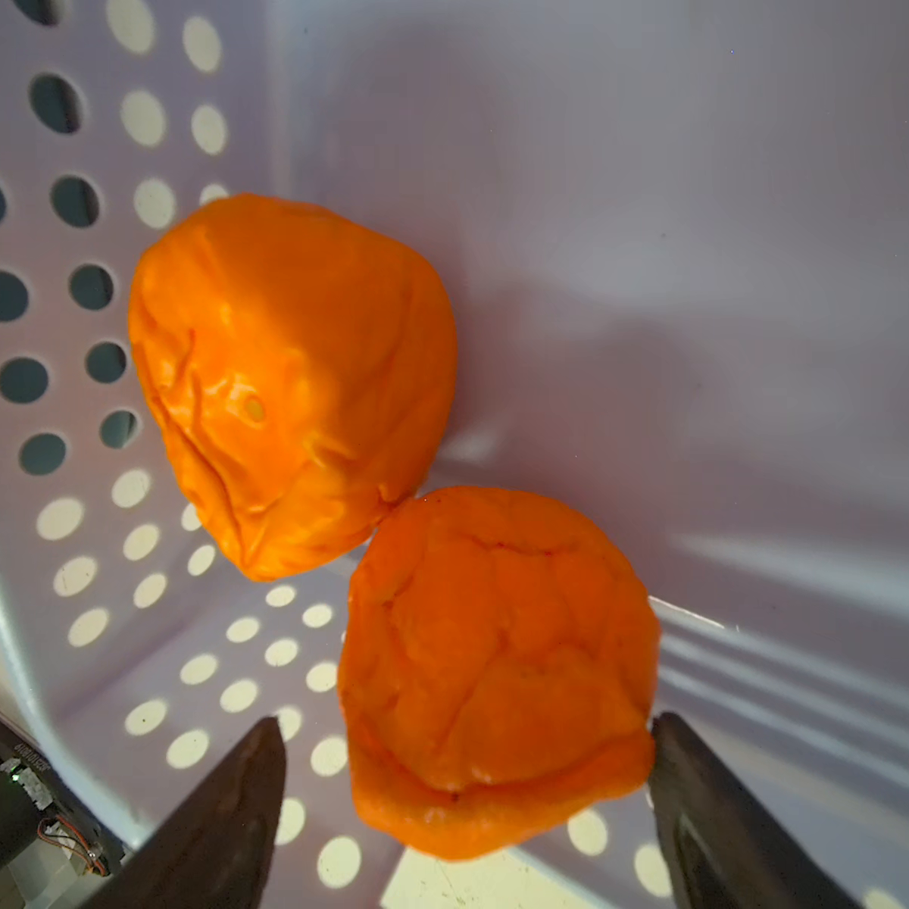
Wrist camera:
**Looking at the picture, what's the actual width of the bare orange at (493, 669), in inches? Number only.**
2.3

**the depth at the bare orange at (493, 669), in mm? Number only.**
87

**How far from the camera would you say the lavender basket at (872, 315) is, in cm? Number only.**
9.0

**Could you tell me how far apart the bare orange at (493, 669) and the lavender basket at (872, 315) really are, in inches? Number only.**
3.5

